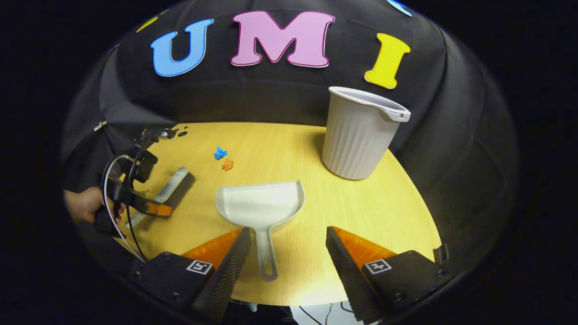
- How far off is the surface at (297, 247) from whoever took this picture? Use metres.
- ~0.262m
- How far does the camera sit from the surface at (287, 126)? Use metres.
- ~0.694m
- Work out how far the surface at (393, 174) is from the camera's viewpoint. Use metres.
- ~0.458m
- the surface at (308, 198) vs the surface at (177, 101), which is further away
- The surface at (177, 101)
